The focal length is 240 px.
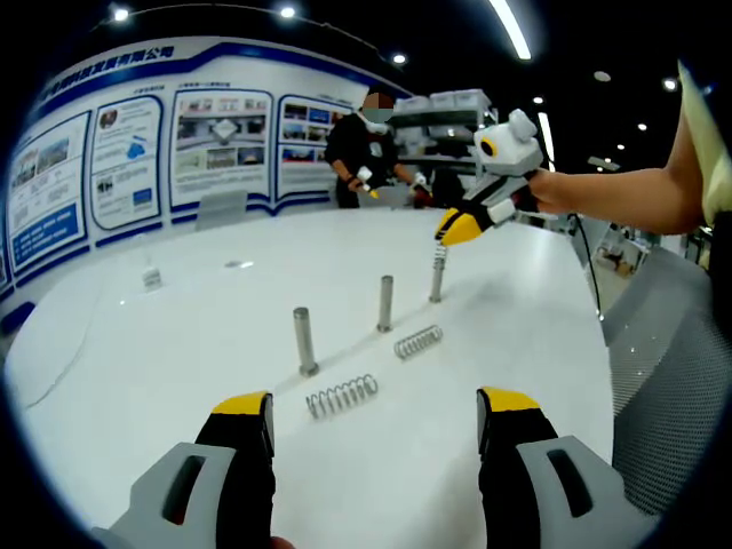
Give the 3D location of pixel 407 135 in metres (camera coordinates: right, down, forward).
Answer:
(0.508, -1.996, 2.874)

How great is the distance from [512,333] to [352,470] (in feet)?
0.741

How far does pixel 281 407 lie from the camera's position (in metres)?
0.151

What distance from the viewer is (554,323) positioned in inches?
10.16

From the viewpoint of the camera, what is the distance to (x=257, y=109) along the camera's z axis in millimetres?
1626

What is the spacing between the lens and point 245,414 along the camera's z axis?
7.8cm

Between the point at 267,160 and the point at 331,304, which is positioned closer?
the point at 331,304

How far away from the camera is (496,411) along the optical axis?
84mm

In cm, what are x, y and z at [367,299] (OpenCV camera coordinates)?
(-0.4, 2.4, 31.9)

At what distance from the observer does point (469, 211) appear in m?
0.282

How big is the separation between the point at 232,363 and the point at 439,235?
10.73 inches

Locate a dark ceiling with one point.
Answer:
[400, 23]

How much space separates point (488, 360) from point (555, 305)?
21.2 cm

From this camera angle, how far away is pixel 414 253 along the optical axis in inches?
20.94

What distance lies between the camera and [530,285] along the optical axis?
37.8 cm

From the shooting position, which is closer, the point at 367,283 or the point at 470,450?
the point at 470,450

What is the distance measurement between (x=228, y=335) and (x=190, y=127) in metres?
2.132

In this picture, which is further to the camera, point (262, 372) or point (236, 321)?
point (236, 321)
